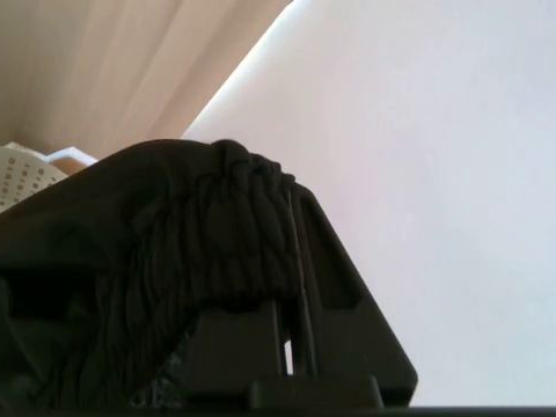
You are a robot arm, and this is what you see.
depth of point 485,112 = 0.620 metres
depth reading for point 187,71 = 1.047 metres
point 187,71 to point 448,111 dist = 0.706 metres
